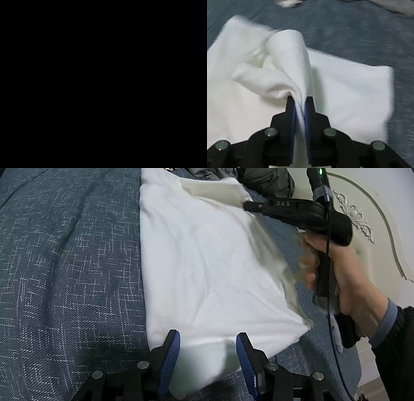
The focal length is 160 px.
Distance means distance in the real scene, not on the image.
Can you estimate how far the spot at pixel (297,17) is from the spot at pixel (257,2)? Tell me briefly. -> Roughly 0.098 meters in a straight line.
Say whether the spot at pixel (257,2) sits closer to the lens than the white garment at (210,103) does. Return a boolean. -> False
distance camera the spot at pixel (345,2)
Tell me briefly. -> Roughly 0.279 meters from the viewpoint.
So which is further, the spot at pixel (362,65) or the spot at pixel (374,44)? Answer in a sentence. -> That would be the spot at pixel (374,44).
